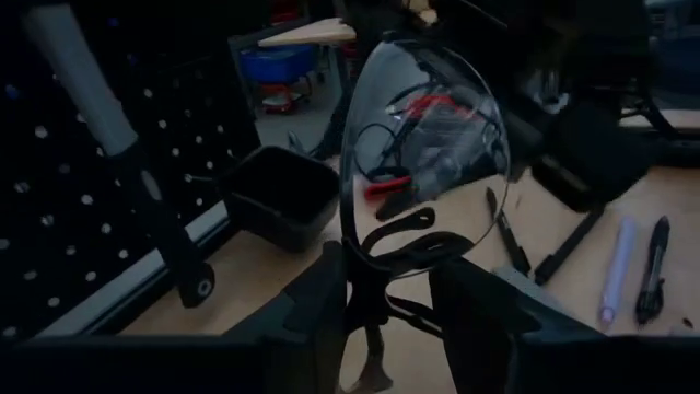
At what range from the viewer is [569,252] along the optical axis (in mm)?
325

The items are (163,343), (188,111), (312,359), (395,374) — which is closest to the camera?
(163,343)

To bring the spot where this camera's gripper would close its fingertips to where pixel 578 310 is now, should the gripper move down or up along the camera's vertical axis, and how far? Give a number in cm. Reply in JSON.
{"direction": "down", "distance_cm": 6.8}

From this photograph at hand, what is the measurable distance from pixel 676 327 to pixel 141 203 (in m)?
0.398

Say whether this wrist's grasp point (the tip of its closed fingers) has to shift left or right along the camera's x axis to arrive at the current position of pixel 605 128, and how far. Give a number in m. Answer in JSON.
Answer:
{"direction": "right", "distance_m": 0.090}

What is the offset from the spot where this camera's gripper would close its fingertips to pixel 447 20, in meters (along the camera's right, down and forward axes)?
(0.036, -0.107, 0.063)

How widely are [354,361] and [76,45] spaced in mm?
283

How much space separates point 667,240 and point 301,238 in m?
0.339

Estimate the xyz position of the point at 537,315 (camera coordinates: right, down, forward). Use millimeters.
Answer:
(33, 21, 64)

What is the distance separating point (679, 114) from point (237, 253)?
64.7 cm

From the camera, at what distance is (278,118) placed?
134.73 inches

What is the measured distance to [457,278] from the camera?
0.081m

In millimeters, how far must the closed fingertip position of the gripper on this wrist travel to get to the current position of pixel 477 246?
273

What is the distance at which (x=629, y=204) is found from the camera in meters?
0.372

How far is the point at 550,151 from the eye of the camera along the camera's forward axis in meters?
0.151

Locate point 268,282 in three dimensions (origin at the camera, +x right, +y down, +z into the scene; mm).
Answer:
(-86, 84, 362)

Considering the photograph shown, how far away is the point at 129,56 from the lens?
328mm

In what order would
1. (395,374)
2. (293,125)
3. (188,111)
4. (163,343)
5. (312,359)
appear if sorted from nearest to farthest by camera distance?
(163,343), (312,359), (395,374), (188,111), (293,125)

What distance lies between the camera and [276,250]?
0.405 meters

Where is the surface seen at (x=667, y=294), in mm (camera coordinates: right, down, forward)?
(247, 74, 274)

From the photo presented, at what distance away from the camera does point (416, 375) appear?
0.835ft

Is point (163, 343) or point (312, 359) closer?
point (163, 343)

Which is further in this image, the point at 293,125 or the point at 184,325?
the point at 293,125

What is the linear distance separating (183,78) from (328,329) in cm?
38.4

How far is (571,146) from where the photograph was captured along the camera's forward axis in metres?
0.141

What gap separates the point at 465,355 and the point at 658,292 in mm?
295
